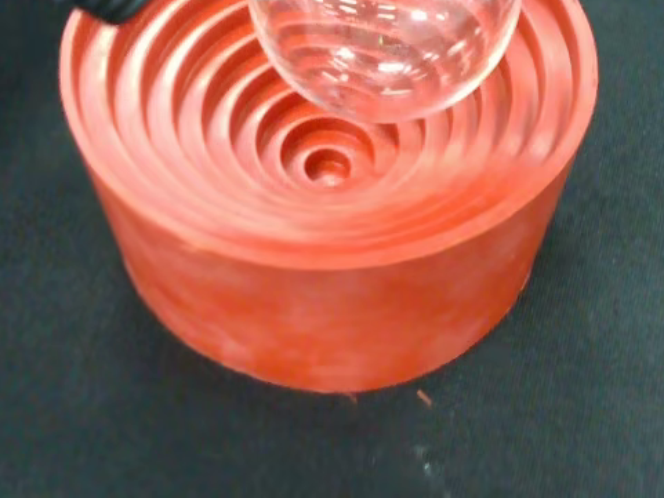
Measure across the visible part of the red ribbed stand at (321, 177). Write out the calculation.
Actual size ≈ 7.7 cm
Endpoints: (100, 195), (574, 157)
Apparent size = √((574 - 100)² + (195 - 157)²) = 476 px
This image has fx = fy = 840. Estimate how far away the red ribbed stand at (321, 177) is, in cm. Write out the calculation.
Distance = focal length × actual size / apparent size = 840 × 7.7 / 476 = 13.6 cm
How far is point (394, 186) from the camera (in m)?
0.156
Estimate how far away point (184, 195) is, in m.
0.141
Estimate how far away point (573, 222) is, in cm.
18.5
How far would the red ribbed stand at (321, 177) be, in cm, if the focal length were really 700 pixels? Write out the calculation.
Distance = focal length × actual size / apparent size = 700 × 7.7 / 476 = 11.3 cm
